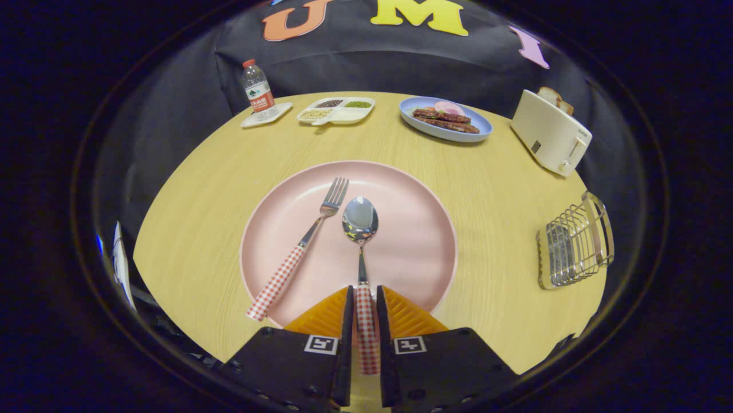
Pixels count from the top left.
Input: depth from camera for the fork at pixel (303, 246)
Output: 16.5cm
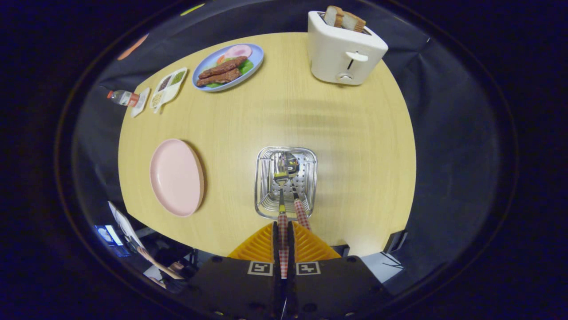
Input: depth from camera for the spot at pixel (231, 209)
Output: 29.0cm
